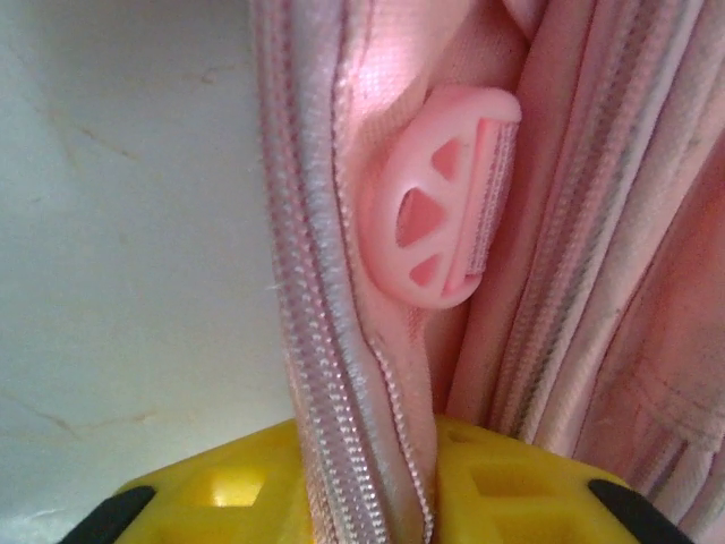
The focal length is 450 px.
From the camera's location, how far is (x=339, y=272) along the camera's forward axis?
5.6 cm

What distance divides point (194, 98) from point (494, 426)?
0.267 ft

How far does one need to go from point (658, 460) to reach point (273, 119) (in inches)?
3.56

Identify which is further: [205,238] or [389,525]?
[205,238]

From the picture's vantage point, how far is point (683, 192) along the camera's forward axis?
0.070m

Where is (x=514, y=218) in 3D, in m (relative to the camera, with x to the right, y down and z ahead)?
(0.026, -0.009, 0.077)

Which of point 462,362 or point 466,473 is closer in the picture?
point 466,473

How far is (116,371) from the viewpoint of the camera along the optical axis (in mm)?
79

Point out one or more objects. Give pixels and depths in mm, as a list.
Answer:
- bag [339,283]: 56 mm
- pink plastic strap buckle [442,197]: 66 mm

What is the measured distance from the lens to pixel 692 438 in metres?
0.079

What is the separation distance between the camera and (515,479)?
0.069m

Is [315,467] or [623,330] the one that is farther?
[623,330]

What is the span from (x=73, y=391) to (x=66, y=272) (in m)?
0.021

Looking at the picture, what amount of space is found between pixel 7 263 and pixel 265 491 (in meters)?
0.049

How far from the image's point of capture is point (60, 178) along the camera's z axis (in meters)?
0.065

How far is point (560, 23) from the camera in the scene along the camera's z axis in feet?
0.221

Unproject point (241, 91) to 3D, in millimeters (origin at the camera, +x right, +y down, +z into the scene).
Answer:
(-22, -33, 82)

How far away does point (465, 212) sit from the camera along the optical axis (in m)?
0.069
